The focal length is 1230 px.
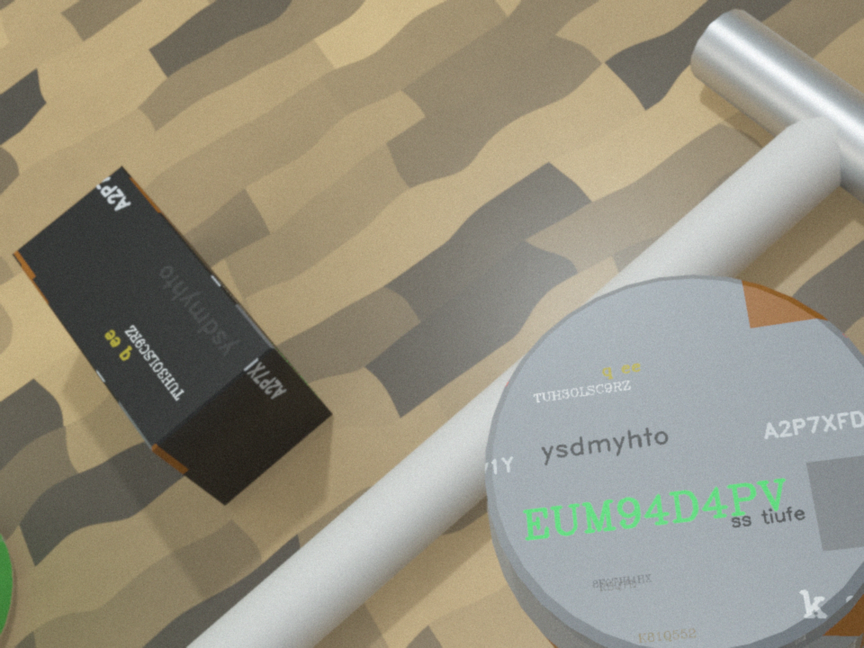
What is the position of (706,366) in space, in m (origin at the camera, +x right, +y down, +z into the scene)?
(0.055, 0.009, 0.248)

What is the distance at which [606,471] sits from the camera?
24.4 cm

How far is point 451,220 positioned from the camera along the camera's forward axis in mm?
437

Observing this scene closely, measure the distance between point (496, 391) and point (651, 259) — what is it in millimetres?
63

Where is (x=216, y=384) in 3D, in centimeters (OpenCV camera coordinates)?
(-6.4, 1.8, 36.7)

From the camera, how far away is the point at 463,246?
43.1cm

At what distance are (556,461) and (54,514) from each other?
0.24 meters

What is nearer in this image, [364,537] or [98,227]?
[364,537]

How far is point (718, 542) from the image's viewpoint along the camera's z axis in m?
0.23

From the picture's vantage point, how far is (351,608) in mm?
369

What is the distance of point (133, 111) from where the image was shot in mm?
499

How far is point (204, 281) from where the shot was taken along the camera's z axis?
38.5cm

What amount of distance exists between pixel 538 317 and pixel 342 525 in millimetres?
97

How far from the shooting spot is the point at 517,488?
0.25m

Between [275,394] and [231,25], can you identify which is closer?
[275,394]

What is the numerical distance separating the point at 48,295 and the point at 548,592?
0.23 metres

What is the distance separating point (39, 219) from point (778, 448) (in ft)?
1.12

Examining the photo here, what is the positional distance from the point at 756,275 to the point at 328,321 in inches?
5.75

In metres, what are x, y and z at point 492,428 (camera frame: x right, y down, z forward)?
(0.013, 0.022, 0.255)

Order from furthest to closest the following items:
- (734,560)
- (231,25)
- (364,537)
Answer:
(231,25), (364,537), (734,560)

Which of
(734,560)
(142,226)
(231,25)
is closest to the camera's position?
(734,560)

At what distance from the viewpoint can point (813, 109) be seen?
0.39 meters

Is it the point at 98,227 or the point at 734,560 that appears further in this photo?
the point at 98,227
